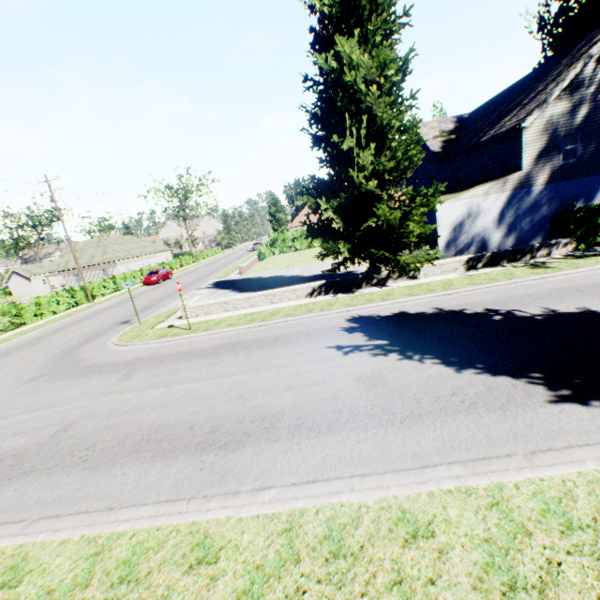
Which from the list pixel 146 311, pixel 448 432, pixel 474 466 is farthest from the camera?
pixel 146 311

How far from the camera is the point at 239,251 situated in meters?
71.4

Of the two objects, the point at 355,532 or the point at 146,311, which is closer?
the point at 355,532

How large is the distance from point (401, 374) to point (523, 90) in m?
24.0

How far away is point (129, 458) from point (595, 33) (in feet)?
93.3

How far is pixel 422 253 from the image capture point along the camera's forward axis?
47.9ft

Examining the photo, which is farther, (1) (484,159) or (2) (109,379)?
(1) (484,159)

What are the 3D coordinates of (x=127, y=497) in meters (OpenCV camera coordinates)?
(-2.97, 3.38, 5.14)

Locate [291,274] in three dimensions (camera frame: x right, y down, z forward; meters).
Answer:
(-0.74, -2.15, 25.03)

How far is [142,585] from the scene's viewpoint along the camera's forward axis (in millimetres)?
3627

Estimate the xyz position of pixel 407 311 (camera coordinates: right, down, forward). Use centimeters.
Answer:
(408, 45, 1141)

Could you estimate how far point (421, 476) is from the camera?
450 centimetres

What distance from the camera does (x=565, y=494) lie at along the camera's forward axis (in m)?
3.75

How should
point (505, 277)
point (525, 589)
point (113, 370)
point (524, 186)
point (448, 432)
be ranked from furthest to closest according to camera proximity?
point (524, 186), point (505, 277), point (113, 370), point (448, 432), point (525, 589)

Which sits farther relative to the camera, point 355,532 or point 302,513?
point 302,513

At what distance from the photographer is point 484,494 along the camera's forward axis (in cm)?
394

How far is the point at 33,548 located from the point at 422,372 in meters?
7.61

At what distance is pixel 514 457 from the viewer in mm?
4520

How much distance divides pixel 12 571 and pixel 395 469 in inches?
219

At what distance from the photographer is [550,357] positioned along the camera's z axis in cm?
681

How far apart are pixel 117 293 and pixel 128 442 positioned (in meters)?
31.3

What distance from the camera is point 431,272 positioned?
50.2 feet

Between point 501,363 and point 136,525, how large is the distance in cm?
774
